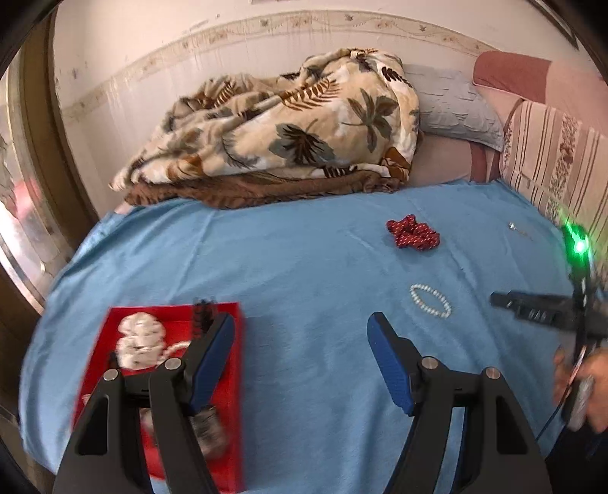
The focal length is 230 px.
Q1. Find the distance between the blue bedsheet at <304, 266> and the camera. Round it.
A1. 38 cm

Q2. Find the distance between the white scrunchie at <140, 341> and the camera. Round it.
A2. 24 cm

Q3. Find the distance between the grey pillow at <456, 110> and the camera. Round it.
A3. 45 cm

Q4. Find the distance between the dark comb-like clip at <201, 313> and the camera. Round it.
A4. 26 cm

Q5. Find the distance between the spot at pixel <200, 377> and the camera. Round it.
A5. 7 cm

